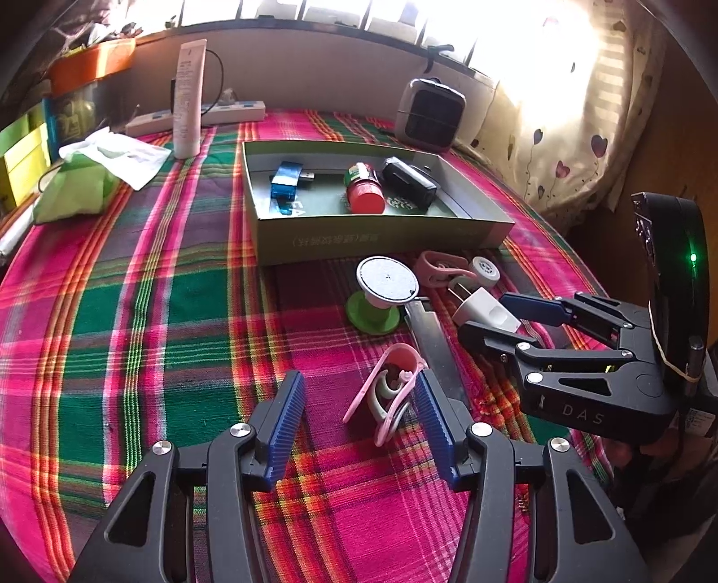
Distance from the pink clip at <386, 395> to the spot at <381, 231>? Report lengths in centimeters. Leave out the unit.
10.8
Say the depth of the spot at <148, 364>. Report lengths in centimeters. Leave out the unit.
10.9
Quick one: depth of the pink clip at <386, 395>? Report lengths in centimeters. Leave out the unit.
12.1
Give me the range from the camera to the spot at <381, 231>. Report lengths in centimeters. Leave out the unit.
18.0
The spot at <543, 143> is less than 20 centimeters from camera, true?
No
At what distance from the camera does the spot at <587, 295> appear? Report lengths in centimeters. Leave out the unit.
15.9
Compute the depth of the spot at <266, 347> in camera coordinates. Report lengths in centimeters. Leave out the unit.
13.6
